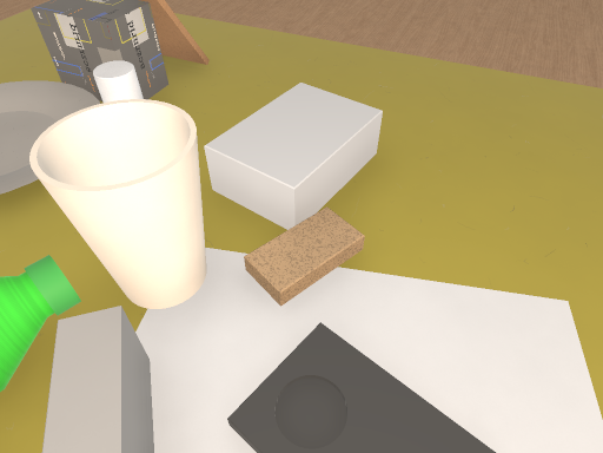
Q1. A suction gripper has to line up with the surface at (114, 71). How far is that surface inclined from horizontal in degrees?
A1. 1 deg

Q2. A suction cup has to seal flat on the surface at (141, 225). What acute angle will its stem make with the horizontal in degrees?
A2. 6 deg

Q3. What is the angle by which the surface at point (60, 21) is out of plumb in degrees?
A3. 0 deg

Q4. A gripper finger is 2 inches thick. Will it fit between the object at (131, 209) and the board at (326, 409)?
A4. yes

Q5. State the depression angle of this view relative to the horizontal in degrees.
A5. 45 deg

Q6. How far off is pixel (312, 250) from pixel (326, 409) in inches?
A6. 4 inches

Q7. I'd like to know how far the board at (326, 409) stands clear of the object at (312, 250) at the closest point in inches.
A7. 1 inch

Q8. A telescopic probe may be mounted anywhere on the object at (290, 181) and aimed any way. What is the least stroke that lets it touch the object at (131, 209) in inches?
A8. 2 inches

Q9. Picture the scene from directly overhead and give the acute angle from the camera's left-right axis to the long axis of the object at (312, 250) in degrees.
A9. 40 deg

